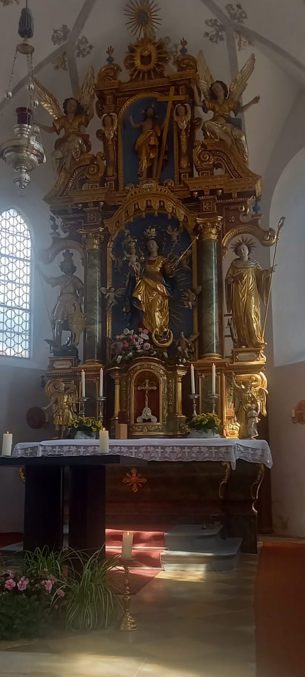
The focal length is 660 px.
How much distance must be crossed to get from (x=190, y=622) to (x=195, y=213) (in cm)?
761

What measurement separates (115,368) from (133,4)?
23.4 feet

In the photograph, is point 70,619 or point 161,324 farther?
point 161,324

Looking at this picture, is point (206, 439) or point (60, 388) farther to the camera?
point (60, 388)

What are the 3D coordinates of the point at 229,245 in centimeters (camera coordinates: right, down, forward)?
(149, -179, 1293)

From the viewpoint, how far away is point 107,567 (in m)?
5.10

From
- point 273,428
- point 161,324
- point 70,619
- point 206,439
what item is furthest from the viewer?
point 273,428

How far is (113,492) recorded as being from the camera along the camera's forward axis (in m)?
8.80

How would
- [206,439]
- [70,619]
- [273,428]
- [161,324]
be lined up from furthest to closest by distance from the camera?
1. [273,428]
2. [161,324]
3. [206,439]
4. [70,619]

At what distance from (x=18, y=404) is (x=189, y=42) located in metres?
8.08

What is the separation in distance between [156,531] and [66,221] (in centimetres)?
592

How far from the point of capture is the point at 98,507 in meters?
5.59

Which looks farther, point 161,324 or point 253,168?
point 253,168

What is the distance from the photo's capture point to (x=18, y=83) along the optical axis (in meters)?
13.4

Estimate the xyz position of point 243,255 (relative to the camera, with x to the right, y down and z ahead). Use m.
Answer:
(1.46, -1.32, 10.66)

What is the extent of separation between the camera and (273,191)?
14050 millimetres

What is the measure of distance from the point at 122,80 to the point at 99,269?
4.95 m

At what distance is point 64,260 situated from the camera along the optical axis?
11.7 metres

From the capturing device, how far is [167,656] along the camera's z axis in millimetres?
4031

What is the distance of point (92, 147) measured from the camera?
14.9 metres

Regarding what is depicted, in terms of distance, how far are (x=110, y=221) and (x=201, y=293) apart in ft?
6.82

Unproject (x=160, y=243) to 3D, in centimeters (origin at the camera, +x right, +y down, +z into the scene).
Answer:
(13, -162, 1131)

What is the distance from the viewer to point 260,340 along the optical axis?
10384mm
